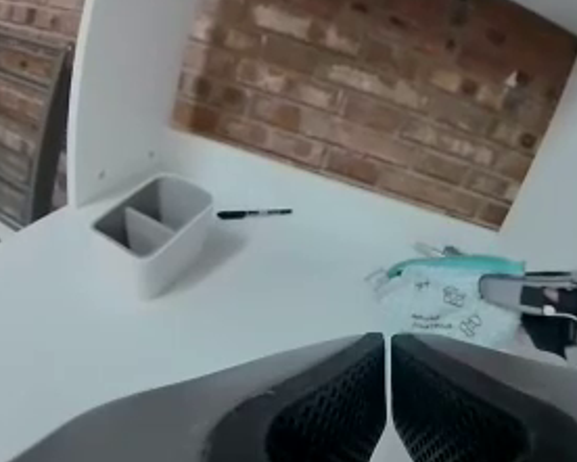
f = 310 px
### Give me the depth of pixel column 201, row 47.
603 millimeters

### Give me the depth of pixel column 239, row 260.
459 millimeters

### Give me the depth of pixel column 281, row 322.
374 millimeters

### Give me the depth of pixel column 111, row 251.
331 millimeters

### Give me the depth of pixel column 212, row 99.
648 millimeters

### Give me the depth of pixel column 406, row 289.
331 millimeters

